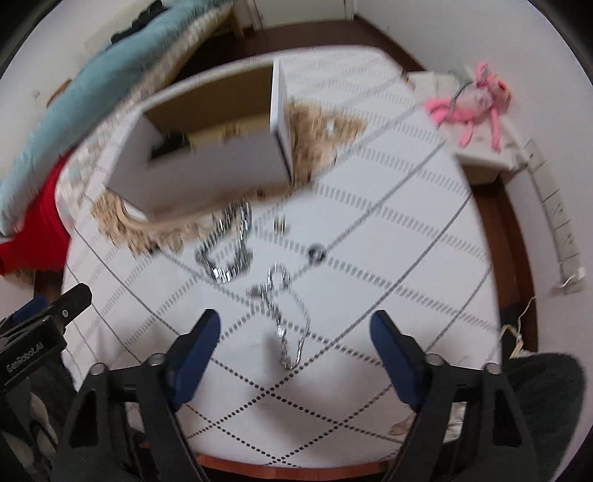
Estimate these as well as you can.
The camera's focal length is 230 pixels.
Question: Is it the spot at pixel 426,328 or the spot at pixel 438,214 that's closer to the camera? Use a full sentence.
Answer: In this photo, of the spot at pixel 426,328 and the spot at pixel 438,214, the one closer to the camera is the spot at pixel 426,328.

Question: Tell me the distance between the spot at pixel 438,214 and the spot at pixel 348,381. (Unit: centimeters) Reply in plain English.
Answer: Straight-line distance, the spot at pixel 438,214 to the spot at pixel 348,381: 15.7 cm.

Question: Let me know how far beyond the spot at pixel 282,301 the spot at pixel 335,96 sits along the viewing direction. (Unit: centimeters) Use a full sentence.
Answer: The depth offset of the spot at pixel 335,96 relative to the spot at pixel 282,301 is 6.2 cm.

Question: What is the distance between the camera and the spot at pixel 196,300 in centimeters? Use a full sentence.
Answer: From the lens, the spot at pixel 196,300 is about 18.3 cm away.

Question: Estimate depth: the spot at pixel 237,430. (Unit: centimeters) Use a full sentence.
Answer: In camera coordinates, the spot at pixel 237,430 has a depth of 14.4 cm.

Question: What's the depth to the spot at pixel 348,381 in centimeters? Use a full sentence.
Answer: From where the picture was taken, the spot at pixel 348,381 is about 14.6 cm away.

